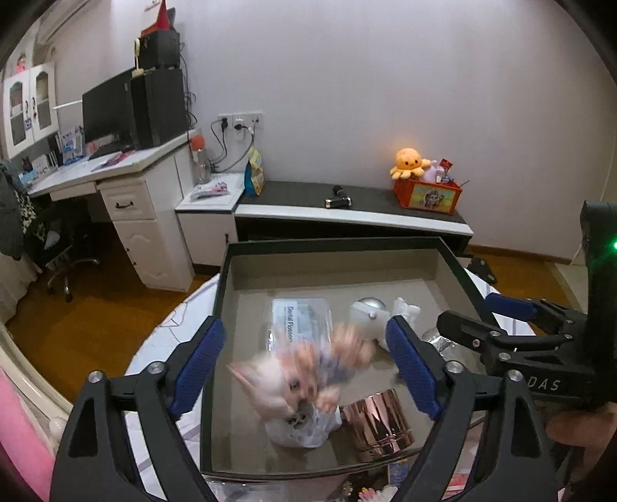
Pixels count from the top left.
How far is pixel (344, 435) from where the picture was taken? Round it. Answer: 16 cm
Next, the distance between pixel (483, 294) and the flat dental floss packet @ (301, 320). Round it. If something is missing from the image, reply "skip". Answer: 28 cm
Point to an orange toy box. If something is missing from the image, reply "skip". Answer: (427, 192)
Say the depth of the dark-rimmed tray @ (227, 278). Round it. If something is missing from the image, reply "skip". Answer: 25 cm
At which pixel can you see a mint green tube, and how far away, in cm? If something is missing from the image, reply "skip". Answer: skip
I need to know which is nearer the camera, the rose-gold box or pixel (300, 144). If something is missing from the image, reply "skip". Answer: the rose-gold box
